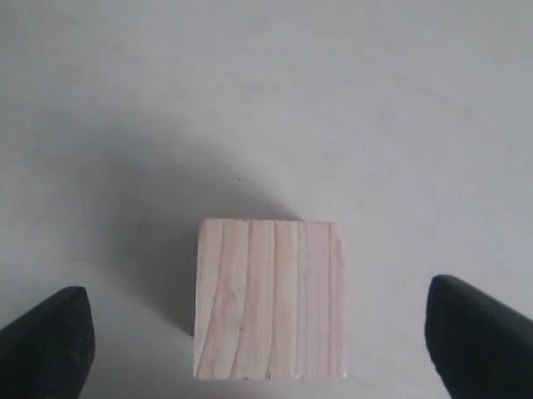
**Question:** Could you tell me how far to the left or right the smallest pale cube is from the fingers?
**Answer:** Right 6 mm.

**Question:** In the wrist camera, up or down from the end effector centerline, how far is the smallest pale cube?
[a] down 32 mm
[b] up 32 mm
**Answer:** a

**Question:** How far is the smallest pale cube in front of your fingers, counting only the gripper's forward direction?
[a] 24 mm
[b] 40 mm
**Answer:** b

